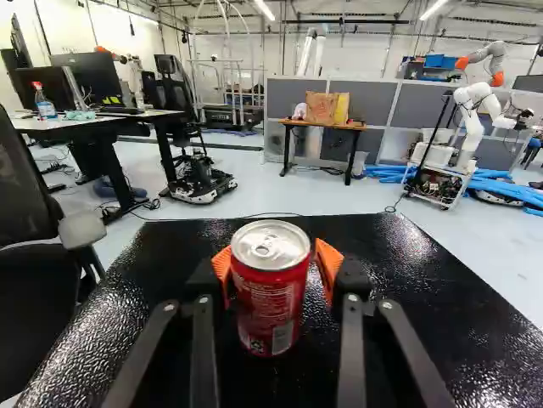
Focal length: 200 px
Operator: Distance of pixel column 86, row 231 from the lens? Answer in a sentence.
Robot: That's 0.54 m.
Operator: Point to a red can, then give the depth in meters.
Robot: column 270, row 297, 0.13 m
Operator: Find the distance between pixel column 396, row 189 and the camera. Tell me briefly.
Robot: Maybe 2.64 m.
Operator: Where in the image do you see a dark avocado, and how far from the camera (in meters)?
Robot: No dark avocado in view, so I can't say.
